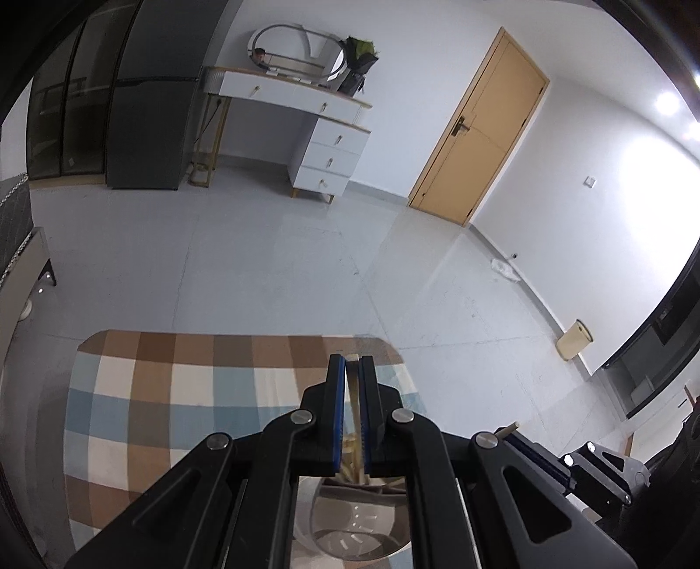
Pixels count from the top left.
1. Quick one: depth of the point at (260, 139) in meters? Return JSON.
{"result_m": 1.62}
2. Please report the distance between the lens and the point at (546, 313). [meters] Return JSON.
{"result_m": 2.01}
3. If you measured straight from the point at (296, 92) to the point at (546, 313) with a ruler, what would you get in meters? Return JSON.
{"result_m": 2.59}
